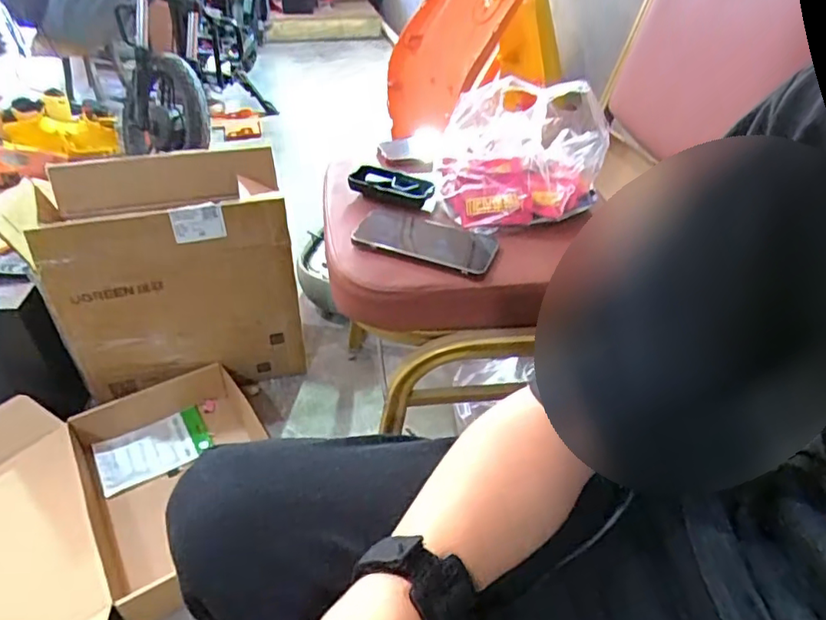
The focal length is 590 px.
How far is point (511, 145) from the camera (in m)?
0.684
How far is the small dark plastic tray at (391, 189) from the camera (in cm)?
78.0
